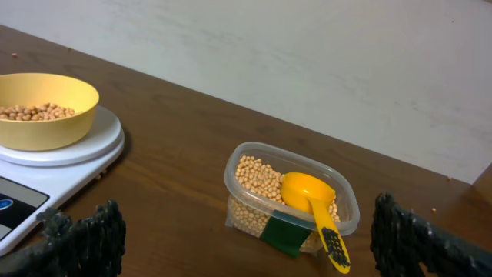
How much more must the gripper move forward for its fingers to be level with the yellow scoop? 165 millimeters.
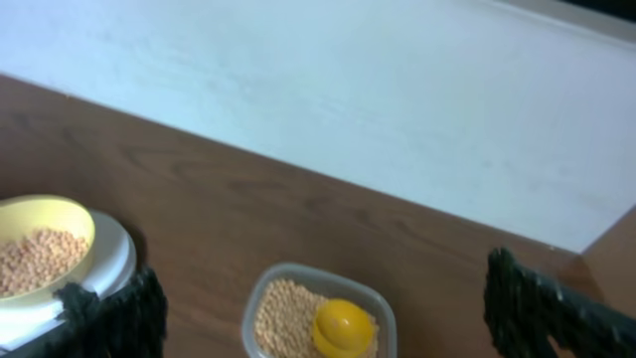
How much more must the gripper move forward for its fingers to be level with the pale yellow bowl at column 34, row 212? 230 millimeters.
